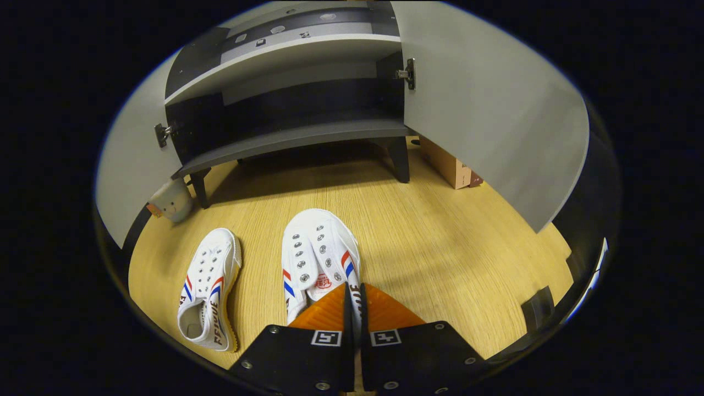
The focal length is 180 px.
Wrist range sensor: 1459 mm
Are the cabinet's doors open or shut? Open
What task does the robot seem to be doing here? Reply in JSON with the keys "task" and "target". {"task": "picking up shoes, probably to put them in the cabinet", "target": "white shoe"}
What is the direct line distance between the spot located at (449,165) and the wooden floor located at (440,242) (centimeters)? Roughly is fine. 20 centimeters
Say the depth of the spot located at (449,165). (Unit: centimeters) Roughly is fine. 33 centimeters
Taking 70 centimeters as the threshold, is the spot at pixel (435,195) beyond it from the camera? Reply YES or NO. NO
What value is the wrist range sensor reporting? The wrist range sensor reports 1459 mm.
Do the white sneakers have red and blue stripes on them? Yes, they do.
